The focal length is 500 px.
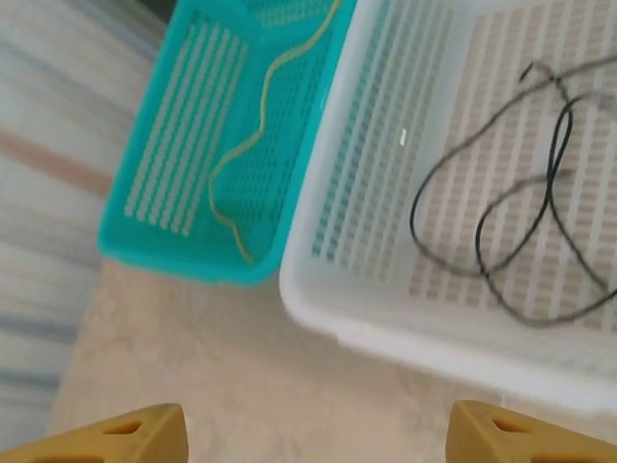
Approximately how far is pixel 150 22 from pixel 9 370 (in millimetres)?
543

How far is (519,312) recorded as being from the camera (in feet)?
1.11

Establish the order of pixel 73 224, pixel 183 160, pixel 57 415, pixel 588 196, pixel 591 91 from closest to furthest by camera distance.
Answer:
pixel 588 196 → pixel 591 91 → pixel 183 160 → pixel 57 415 → pixel 73 224

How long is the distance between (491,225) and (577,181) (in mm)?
64

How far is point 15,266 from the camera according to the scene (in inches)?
26.54

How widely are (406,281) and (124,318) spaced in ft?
1.28

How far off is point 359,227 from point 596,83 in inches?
7.84

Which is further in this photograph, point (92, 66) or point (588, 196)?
point (92, 66)

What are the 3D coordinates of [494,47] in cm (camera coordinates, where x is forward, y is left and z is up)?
(41.9, -15.6, 15.5)

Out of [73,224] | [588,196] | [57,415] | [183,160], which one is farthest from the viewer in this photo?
[73,224]

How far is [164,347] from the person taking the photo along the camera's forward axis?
560 mm

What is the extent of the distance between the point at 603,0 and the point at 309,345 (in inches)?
14.21

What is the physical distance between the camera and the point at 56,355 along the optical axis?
722mm

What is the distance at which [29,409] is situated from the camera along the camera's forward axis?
69.9 centimetres

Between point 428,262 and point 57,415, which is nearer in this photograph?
point 428,262

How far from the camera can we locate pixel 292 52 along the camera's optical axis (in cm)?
58.2

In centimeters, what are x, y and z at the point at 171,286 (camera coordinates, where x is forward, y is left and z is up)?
(58.6, 16.1, -6.5)

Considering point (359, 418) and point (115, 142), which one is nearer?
point (359, 418)

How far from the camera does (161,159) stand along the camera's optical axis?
21.80 inches

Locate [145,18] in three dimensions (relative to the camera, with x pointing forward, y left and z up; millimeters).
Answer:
(750, 244, 319)

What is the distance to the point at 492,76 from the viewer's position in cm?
41.0

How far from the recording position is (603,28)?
367mm

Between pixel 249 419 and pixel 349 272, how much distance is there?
0.19 meters
